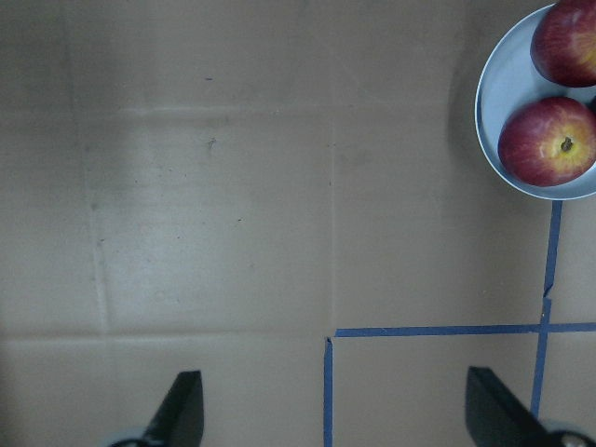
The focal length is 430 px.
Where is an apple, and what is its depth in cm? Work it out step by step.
Position in the image: (547, 139)
Opposite edges: (547, 98), (547, 185)
Size in pixels = 185 − 98 = 87 px
Physical size ≈ 7.6 cm
Distance from the camera = focal length × physical size / size in pixels = 430 × 7.6 / 87 = 37.6 cm
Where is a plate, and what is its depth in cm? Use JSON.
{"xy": [509, 84], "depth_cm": 41.3}
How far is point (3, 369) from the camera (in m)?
0.476
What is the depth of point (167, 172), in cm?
43.4
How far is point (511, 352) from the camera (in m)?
0.477
